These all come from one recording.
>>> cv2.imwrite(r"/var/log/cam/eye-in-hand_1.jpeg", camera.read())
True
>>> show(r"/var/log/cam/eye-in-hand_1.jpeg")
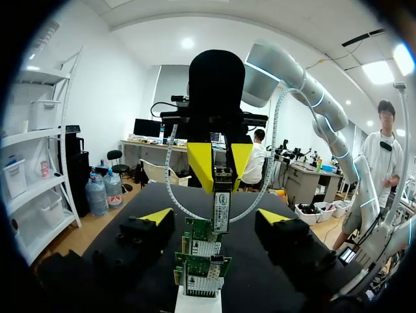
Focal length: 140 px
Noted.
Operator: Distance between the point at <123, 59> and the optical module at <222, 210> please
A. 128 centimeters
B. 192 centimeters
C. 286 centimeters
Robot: C
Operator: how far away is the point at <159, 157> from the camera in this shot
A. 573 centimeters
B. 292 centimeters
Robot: B
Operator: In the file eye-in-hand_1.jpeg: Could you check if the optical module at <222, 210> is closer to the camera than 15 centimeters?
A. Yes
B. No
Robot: A
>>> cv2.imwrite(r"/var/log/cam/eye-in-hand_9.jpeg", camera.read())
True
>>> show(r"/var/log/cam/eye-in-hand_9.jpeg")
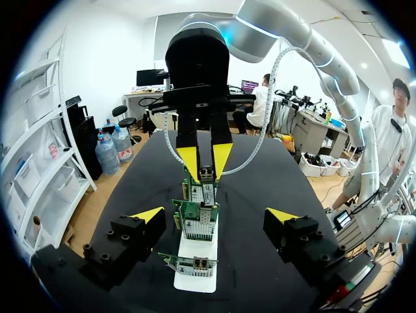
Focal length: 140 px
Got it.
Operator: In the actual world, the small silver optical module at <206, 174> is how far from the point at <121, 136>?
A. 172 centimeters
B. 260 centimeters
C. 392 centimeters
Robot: A
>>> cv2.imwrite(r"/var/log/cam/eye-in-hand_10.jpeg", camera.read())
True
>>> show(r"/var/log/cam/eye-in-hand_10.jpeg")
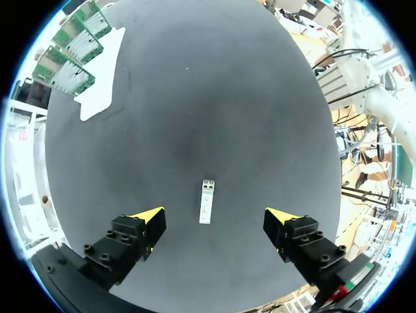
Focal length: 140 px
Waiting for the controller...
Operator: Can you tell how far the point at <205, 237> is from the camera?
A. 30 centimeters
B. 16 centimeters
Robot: B
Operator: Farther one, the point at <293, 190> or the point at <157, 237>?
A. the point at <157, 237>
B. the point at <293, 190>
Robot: B
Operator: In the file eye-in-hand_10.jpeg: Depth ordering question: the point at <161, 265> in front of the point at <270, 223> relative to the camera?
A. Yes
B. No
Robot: B
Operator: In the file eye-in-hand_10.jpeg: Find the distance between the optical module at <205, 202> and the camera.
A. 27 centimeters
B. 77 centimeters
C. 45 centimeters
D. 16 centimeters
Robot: D
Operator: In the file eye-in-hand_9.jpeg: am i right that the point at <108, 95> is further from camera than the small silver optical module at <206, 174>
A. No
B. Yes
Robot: B
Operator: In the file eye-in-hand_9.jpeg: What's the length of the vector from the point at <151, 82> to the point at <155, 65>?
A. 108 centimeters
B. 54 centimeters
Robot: B
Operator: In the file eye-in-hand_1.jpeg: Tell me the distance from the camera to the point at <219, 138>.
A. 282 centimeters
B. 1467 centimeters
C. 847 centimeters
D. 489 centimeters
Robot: A
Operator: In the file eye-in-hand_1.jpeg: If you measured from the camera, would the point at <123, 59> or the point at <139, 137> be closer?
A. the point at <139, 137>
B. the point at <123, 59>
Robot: B
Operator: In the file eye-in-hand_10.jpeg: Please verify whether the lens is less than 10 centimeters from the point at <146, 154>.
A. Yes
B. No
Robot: B
